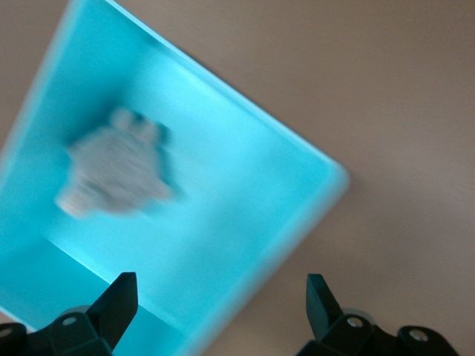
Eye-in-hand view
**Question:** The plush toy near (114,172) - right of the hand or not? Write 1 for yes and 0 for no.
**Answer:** 0

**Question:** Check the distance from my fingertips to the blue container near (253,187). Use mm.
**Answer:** 177 mm

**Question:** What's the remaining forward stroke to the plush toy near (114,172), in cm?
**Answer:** 12 cm

